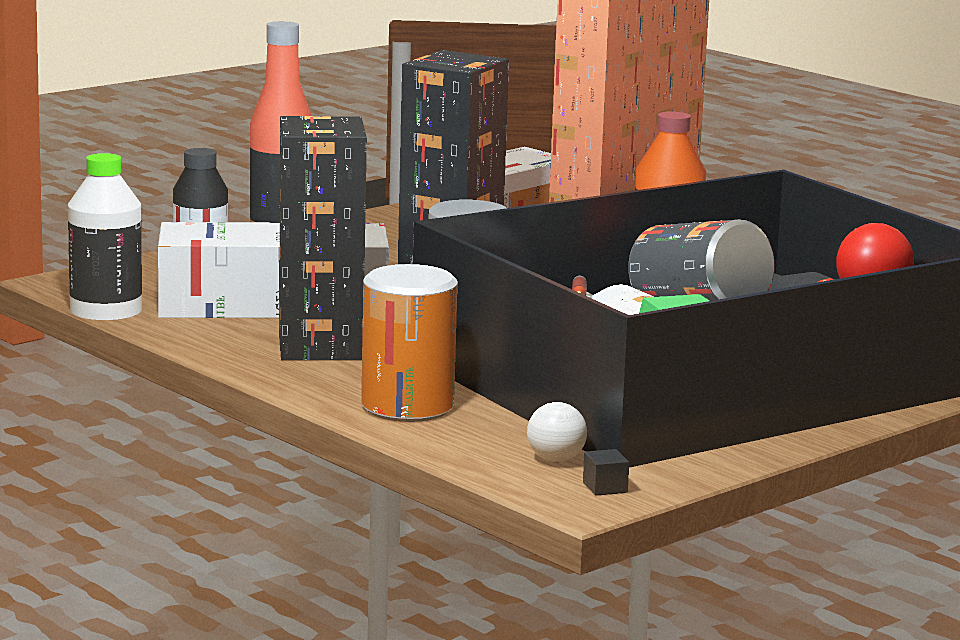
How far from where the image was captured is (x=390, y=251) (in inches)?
94.21

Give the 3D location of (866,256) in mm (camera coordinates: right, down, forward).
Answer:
(321, -53, 2035)

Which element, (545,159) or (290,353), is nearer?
(290,353)

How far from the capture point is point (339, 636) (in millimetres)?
3618

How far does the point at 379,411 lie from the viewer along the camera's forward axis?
193.2 centimetres

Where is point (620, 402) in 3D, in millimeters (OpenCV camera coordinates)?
(105, 62, 1833)

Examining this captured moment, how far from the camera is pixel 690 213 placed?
220.5 centimetres

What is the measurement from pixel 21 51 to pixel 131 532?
116.9cm

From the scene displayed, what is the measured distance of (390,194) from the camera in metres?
3.776

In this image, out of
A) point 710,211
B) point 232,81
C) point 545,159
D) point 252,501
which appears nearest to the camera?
point 710,211

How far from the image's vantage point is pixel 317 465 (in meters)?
4.282

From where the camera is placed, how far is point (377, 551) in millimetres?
3537

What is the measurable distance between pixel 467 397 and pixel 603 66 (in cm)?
39.3

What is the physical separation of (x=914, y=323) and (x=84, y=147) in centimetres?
468.8

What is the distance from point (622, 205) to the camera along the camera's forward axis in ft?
7.086

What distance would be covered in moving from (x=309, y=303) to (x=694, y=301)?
1.101ft

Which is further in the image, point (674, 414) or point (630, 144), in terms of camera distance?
point (630, 144)

